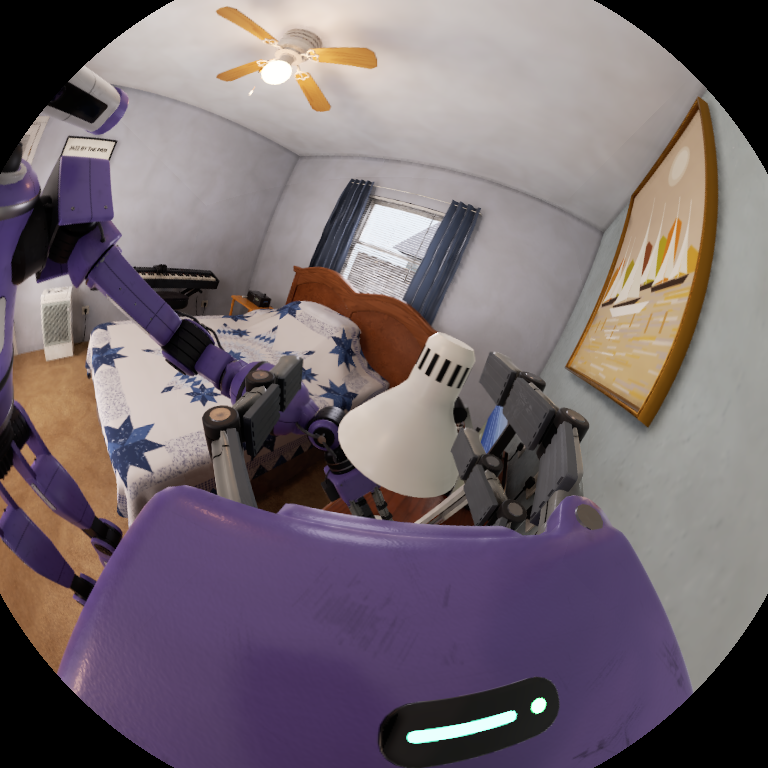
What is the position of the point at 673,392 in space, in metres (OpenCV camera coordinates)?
(0.540, 0.016, 0.276)

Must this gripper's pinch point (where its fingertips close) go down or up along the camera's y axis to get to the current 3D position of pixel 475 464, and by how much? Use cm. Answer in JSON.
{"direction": "down", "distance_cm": 3.9}

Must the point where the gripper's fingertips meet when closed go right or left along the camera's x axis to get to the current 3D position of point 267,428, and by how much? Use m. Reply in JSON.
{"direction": "left", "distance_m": 0.054}

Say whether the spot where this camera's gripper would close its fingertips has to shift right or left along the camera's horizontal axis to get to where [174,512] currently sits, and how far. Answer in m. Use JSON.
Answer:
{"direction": "left", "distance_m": 0.028}

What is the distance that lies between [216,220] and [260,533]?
10.727ft

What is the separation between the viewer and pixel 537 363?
67.76 inches

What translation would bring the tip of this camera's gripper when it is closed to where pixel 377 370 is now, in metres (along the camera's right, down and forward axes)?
(-0.057, -0.121, 2.052)

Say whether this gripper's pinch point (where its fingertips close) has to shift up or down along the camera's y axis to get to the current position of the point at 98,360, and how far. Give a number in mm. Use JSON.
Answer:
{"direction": "up", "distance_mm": 125}

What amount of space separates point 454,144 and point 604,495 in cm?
209.8

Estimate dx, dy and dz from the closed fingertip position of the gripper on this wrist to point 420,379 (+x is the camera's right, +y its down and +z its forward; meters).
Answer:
(0.040, -0.013, 0.154)

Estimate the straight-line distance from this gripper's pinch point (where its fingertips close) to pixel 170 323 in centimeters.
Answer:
46.7

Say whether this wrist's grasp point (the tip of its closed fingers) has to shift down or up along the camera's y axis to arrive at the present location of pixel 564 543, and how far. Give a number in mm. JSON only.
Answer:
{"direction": "down", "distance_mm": 18}

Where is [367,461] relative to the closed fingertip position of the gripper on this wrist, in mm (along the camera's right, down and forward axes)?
(-21, 79, 142)

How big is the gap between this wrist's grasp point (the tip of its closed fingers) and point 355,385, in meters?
1.615

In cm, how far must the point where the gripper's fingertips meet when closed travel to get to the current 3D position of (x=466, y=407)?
21.3

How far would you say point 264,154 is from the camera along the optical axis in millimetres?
1958

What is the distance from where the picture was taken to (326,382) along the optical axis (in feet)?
5.296

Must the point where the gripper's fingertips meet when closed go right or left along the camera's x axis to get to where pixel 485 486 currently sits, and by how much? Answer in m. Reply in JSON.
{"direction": "right", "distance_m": 0.049}

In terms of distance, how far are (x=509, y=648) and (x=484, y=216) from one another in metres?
2.263

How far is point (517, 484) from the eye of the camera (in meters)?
0.929
